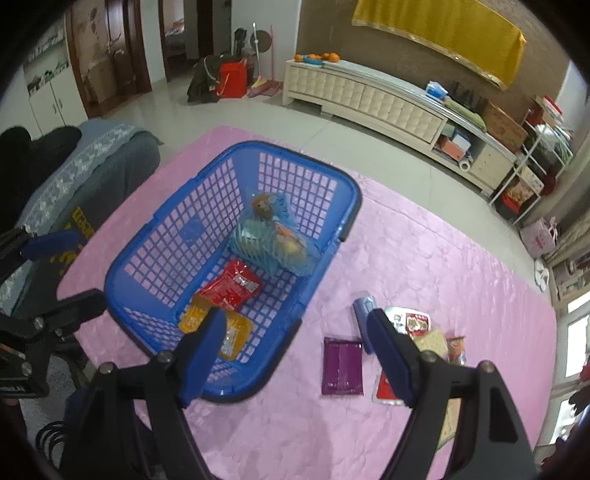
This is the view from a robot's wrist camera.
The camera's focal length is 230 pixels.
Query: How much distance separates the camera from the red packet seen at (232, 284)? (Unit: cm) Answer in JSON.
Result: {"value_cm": 29.5}
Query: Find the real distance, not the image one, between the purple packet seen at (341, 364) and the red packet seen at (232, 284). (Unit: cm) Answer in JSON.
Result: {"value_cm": 17.7}
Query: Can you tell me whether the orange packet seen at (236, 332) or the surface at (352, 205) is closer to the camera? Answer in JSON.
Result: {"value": "surface at (352, 205)"}
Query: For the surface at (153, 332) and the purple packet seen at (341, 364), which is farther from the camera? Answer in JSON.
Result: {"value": "purple packet seen at (341, 364)"}
